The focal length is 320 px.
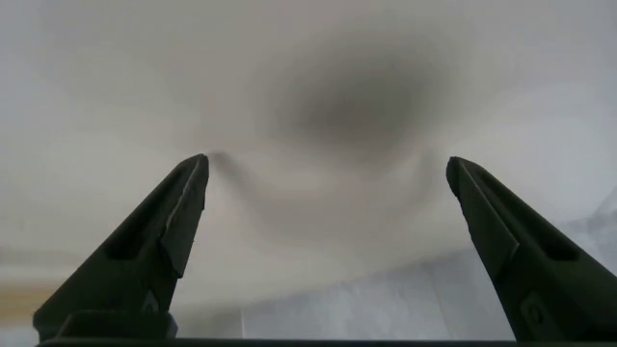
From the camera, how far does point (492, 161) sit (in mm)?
181
